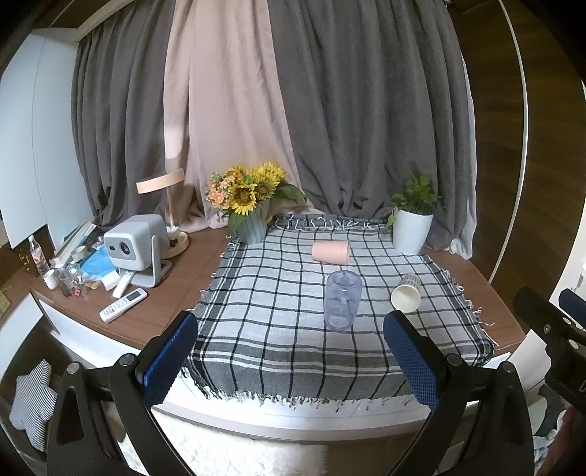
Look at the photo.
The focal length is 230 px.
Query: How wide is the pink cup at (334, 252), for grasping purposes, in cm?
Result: 6.7 centimeters
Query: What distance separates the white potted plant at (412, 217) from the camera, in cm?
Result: 62.7 centimeters
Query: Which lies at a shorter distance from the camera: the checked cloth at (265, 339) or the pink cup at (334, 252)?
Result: the checked cloth
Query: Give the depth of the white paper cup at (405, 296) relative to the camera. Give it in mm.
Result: 466 millimeters
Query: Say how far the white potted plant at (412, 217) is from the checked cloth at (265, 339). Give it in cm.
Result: 55.2 centimeters
